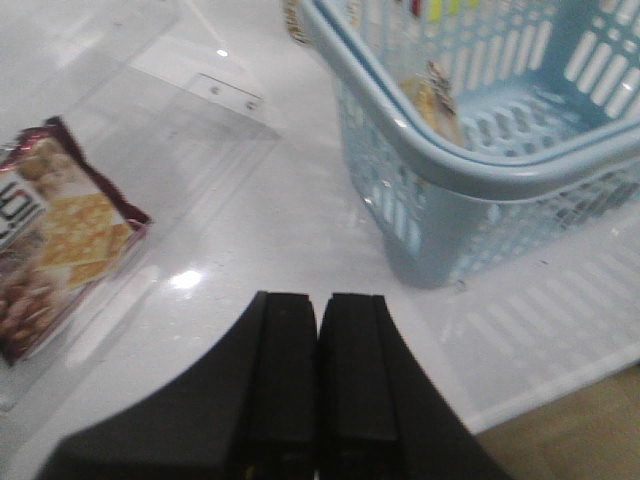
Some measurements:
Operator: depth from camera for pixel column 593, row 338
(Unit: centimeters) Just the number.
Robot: 38.0
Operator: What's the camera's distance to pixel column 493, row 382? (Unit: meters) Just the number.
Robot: 0.363
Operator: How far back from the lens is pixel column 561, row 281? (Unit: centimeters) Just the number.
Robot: 40.8
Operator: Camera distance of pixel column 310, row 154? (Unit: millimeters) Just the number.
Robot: 494
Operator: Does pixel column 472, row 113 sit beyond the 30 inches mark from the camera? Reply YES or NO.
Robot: NO
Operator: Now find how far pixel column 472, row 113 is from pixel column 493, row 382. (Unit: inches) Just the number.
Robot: 10.8
